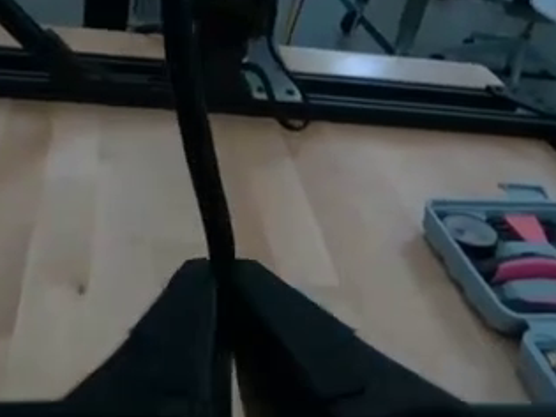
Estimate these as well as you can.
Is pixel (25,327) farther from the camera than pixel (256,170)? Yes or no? no
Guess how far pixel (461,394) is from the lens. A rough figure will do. roughly 37 cm
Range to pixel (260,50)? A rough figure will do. roughly 60 cm
